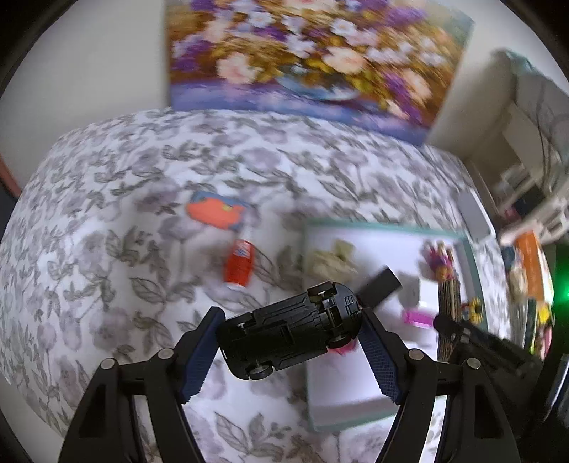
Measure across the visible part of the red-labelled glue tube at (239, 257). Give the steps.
True span ~ 2.7 cm
Edge pixels: (230, 254), (253, 262)
Span in pixels = sqrt((253 - 230)**2 + (262 - 254)**2) = 24 px
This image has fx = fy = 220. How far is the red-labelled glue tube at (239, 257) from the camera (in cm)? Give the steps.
Depth = focal length * true span / span in pixels = 220 * 2.7 / 24 = 24.8 cm
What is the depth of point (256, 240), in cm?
26.4
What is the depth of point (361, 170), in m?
0.340
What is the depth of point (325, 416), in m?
0.184
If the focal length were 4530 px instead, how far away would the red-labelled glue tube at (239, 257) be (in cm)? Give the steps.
Depth = focal length * true span / span in pixels = 4530 * 2.7 / 24 = 509.6 cm
